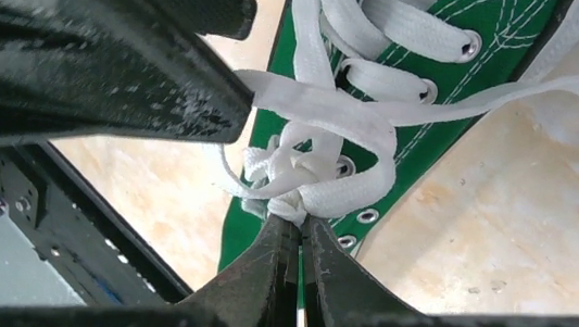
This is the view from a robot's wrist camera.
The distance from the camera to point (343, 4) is 0.128 meters.
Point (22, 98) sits 0.082 meters from the camera.
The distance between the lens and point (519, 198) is 0.180 meters.
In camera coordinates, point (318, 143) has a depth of 0.131 meters.
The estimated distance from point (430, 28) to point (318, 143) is 0.043 meters.
